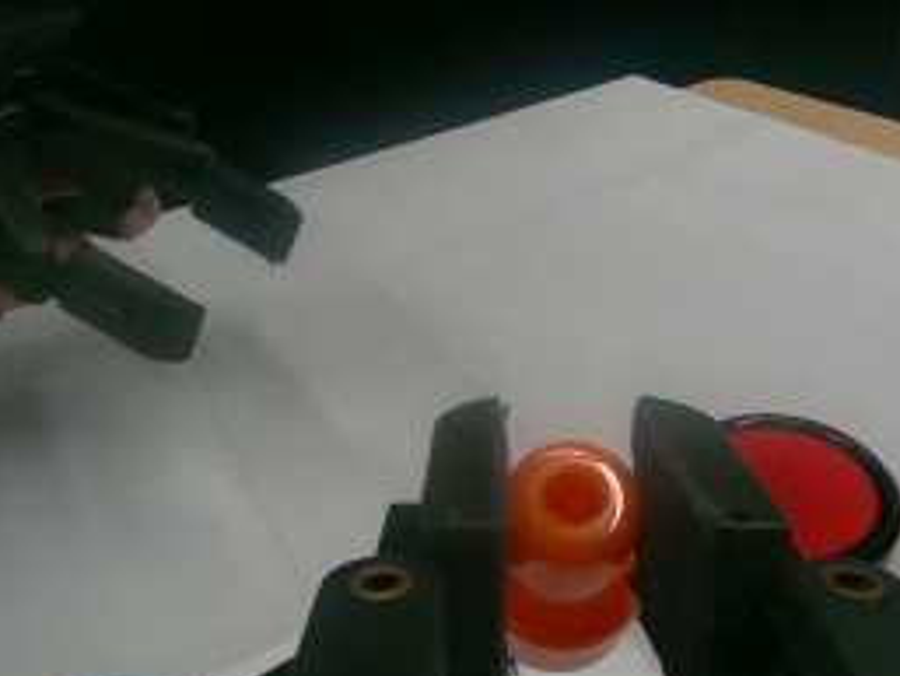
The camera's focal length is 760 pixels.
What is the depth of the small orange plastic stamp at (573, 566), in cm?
10.4
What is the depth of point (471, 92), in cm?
73.1
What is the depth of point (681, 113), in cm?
51.2
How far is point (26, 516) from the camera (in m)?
0.27
